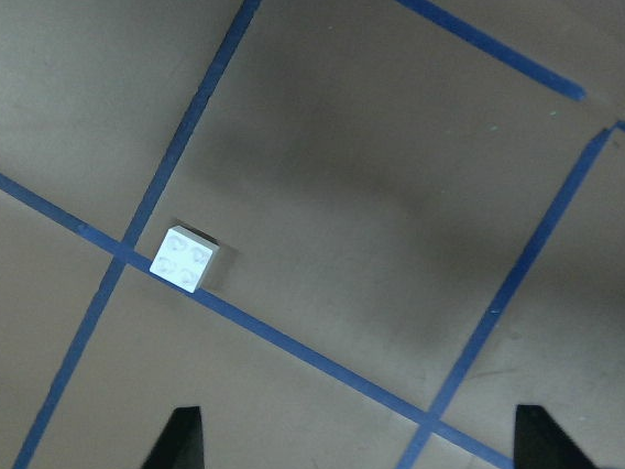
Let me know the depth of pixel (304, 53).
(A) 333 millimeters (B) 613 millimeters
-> A
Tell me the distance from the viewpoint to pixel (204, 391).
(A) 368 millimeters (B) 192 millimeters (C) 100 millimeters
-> A
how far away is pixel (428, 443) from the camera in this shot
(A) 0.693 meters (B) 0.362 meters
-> B
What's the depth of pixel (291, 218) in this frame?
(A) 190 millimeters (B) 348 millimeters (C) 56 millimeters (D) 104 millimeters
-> B
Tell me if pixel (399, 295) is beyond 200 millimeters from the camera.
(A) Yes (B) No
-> A
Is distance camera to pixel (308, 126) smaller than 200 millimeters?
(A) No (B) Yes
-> A
